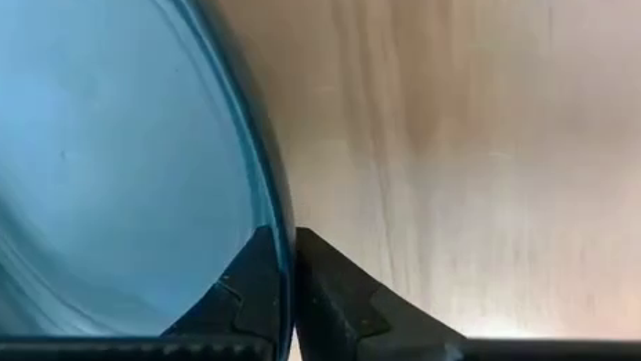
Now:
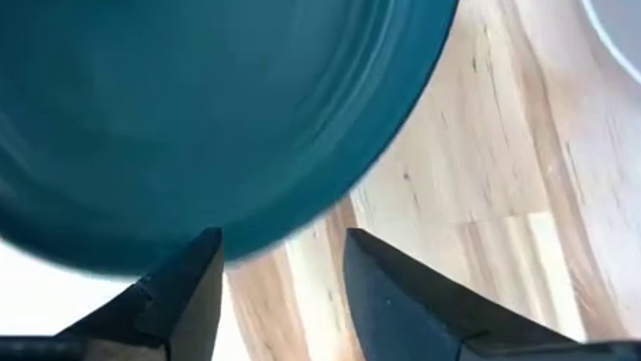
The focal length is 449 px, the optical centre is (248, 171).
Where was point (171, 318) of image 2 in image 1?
on the gripper
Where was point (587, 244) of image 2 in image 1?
out of view
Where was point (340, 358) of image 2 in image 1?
out of view
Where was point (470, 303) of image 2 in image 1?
on the gripper
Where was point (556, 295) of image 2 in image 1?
out of view
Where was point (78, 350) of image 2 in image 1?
on the gripper
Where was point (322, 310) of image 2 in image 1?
out of view
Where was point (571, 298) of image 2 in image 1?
out of view
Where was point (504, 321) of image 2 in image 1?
on the gripper
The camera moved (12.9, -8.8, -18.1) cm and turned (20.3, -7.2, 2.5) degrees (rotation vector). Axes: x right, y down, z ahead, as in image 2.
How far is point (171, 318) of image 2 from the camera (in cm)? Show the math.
Same point in image 1: it moves with the camera, so can't triangulate
Depth by eye ≈ 6.3 cm
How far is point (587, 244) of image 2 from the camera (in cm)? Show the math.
Same point in image 1: out of view, so can't triangulate
Depth by eye ≈ 19.4 cm
